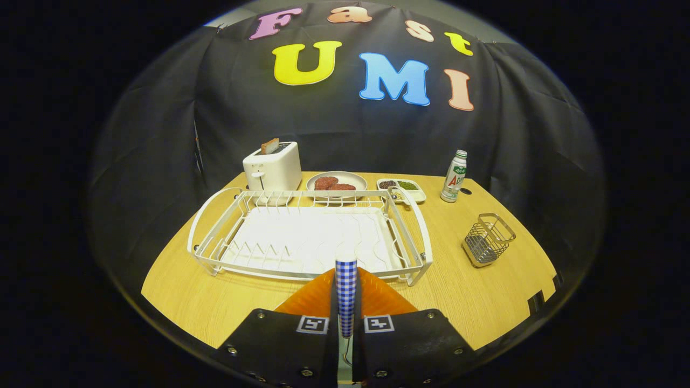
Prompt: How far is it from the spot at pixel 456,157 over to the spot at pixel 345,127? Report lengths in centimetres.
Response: 47.0

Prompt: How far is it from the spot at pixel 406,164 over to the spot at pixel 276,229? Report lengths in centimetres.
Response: 67.2

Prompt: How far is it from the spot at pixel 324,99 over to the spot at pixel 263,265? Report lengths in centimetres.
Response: 72.5

